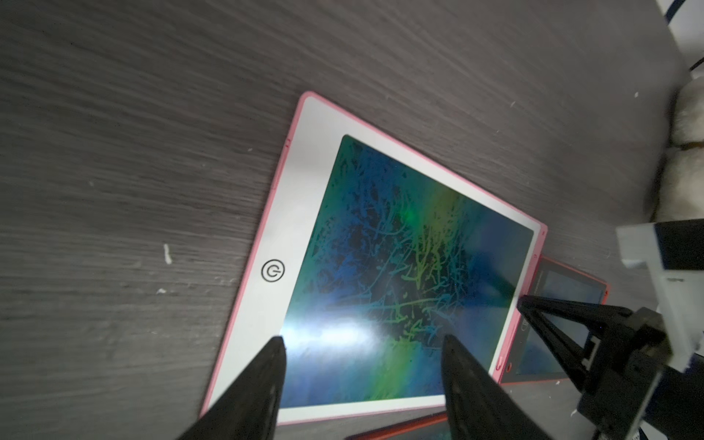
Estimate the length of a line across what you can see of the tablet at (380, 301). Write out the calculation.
True span ≈ 19.0 cm
Edge pixels: (343, 418), (426, 157)
Span in pixels = √((426 - 343)² + (418 - 157)²) = 274 px
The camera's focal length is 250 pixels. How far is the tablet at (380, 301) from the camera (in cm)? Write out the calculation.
Distance = focal length · true span / span in pixels = 250 · 19.0 / 274 = 17.3 cm
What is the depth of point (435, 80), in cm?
17.6
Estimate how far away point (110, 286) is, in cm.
11.1
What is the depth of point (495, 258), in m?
0.235
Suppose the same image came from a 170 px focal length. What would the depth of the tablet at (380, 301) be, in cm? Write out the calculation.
Distance = focal length · true span / span in pixels = 170 · 19.0 / 274 = 11.8 cm
